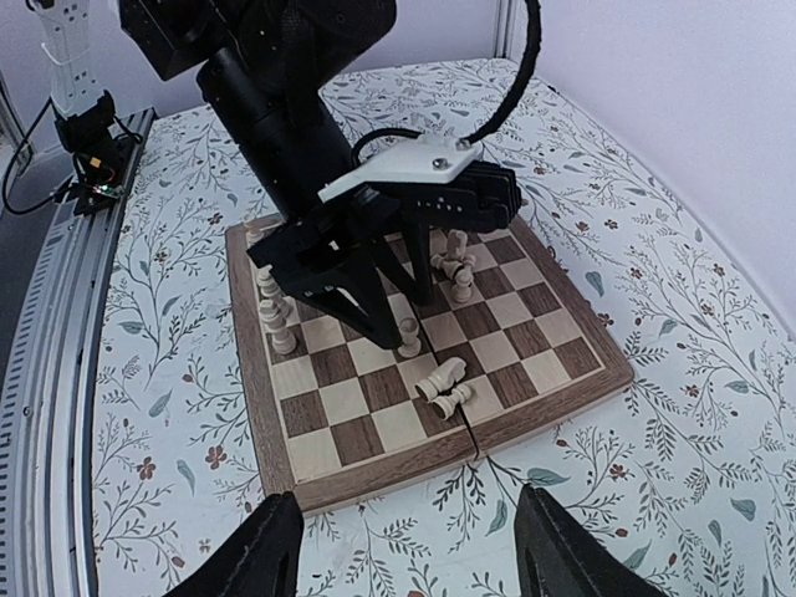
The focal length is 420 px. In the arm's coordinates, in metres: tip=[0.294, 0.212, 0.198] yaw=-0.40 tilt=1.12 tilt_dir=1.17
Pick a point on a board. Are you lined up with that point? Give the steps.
Board: pixel (343, 429)
Spot straight below the gripper: (402, 557)
Gap right in the image ~ -0.039 m
Gap up in the image ~ 0.085 m
Image right, in the arm's axes = (cos(yaw), sin(yaw)) = (cos(-0.40), sin(-0.40)) = (0.921, -0.389)
Image up, in the arm's axes = (-sin(yaw), cos(yaw)) = (0.389, 0.921)
Move = gap right * image right + gap up * image up = -0.039 * (0.921, -0.389) + 0.085 * (0.389, 0.921) = (-0.003, 0.093) m
Goal = tip + move = (0.294, 0.212) + (-0.003, 0.093) = (0.291, 0.305) m
Length of the move = sqrt((-0.003)**2 + 0.093**2) = 0.093 m
Lined up (within 0.02 m)? 0.093 >= 0.02, so no
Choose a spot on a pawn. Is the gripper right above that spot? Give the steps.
Pawn: pixel (445, 403)
Spot straight below the gripper: (402, 557)
Gap right in the image ~ 0.029 m
Gap up in the image ~ 0.097 m
Image right, in the arm's axes = (cos(yaw), sin(yaw)) = (cos(-0.40), sin(-0.40)) = (0.921, -0.389)
Image up, in the arm's axes = (-sin(yaw), cos(yaw)) = (0.389, 0.921)
Move = gap right * image right + gap up * image up = 0.029 * (0.921, -0.389) + 0.097 * (0.389, 0.921) = (0.064, 0.078) m
Goal = tip + move = (0.294, 0.212) + (0.064, 0.078) = (0.358, 0.290) m
Length of the move = sqrt(0.064**2 + 0.078**2) = 0.101 m
Lined up (within 0.02 m)? 0.101 >= 0.02, so no
